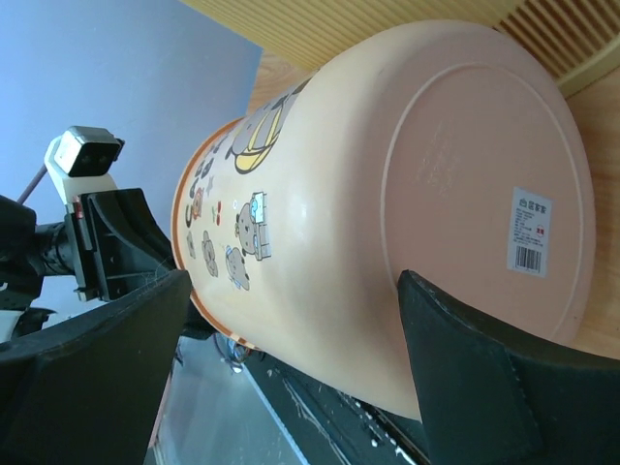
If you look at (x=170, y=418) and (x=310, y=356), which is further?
(x=170, y=418)

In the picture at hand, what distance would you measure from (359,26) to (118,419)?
0.786ft

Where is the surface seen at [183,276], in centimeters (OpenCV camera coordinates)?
(-4.8, 1.8, 14.5)

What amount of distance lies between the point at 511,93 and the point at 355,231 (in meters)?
0.12

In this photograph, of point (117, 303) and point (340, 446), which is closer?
point (117, 303)

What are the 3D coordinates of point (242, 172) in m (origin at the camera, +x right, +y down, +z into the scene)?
(-0.032, -0.028, 0.185)

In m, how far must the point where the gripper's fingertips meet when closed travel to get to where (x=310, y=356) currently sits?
0.04

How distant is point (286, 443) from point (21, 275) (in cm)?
38.8

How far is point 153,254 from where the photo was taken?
331 millimetres

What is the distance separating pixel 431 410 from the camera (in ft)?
0.35

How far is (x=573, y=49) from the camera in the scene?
25.9 centimetres

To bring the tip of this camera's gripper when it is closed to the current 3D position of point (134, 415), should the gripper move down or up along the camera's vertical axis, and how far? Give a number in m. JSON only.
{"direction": "down", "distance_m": 0.031}

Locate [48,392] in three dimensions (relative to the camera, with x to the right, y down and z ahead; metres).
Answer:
(-0.048, 0.030, 0.069)

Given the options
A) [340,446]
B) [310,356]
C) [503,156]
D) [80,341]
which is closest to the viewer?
[80,341]

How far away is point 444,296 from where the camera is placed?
0.11 meters

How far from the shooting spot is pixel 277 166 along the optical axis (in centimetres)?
15.8

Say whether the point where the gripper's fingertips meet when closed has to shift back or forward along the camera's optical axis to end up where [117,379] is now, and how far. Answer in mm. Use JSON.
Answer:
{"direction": "back", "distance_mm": 55}

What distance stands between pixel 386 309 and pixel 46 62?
2.616ft

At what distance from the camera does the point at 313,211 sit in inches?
5.45

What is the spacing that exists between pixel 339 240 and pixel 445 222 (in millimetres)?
56

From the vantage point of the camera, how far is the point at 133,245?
0.33m

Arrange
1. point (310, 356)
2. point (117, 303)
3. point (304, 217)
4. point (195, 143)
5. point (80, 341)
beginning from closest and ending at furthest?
point (80, 341)
point (117, 303)
point (304, 217)
point (310, 356)
point (195, 143)

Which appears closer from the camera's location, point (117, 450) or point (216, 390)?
point (117, 450)

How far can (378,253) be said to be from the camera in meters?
0.14

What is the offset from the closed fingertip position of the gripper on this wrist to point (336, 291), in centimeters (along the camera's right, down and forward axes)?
(1.7, 0.3, -1.0)

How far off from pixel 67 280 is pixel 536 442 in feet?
2.89

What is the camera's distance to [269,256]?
0.16 metres
